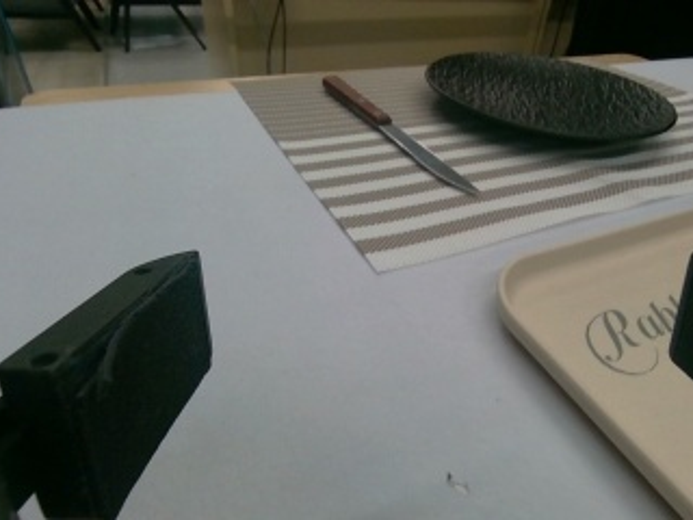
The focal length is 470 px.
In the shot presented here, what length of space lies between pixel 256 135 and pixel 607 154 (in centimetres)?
25.9

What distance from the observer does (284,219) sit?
25.1 cm

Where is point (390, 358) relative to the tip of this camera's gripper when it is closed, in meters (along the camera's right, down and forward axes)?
(-0.003, 0.036, 0.069)

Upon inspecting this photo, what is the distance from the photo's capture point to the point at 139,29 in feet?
10.523

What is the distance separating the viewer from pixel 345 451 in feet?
0.489

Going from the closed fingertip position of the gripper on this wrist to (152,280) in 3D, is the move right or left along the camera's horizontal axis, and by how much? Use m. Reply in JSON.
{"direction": "left", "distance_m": 0.051}

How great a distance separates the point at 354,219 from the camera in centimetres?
25.3

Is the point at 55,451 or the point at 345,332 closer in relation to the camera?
the point at 55,451

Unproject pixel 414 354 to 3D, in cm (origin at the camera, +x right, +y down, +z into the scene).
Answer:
(2.7, 3.7, 18.1)

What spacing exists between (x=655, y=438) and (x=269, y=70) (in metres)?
1.582

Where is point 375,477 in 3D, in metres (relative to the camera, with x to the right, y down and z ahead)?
(0.009, 0.066, 0.142)

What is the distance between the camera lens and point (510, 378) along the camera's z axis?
171 millimetres

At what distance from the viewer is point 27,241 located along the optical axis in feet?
0.752

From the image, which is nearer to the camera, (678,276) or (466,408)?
(466,408)

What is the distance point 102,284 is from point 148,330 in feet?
0.508

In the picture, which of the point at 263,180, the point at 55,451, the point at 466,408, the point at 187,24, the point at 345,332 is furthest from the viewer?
the point at 187,24

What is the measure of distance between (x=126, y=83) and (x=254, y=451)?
2675 mm

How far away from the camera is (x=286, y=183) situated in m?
0.282

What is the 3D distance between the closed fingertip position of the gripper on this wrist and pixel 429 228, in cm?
14.3

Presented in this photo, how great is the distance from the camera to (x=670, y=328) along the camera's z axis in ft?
0.622

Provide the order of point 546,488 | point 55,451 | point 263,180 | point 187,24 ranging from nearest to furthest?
point 55,451
point 546,488
point 263,180
point 187,24

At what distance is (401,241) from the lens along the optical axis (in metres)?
0.239

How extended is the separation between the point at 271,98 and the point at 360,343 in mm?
277

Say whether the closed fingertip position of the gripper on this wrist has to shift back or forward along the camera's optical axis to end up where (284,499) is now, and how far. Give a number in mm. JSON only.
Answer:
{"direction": "forward", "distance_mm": 28}

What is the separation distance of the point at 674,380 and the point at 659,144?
0.274 metres

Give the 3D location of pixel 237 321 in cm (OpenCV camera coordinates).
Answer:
(-4.3, 2.5, 19.2)

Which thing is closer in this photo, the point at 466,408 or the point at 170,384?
the point at 170,384
